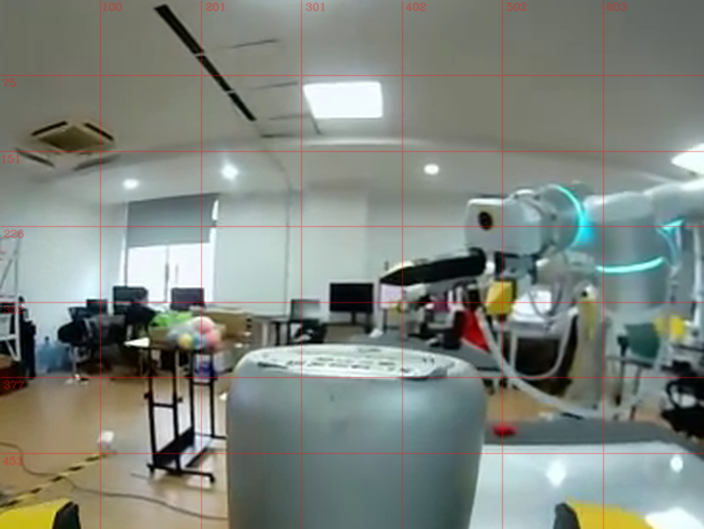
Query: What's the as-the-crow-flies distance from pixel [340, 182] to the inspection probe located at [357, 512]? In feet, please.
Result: approx 17 feet
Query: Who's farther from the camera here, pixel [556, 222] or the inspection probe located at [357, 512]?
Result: Pixel [556, 222] is further.
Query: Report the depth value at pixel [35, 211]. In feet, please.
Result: I'd say 13 feet.
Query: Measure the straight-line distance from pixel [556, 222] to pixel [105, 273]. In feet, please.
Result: It's about 20 feet.
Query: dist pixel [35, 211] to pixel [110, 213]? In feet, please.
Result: Looks like 4 feet.
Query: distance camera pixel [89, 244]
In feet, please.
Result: 16 feet, roughly.
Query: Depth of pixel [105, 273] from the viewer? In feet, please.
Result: Maybe 17 feet.
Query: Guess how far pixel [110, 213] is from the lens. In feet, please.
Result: Roughly 17 feet.
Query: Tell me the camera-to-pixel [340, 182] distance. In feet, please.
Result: It's 17 feet away.
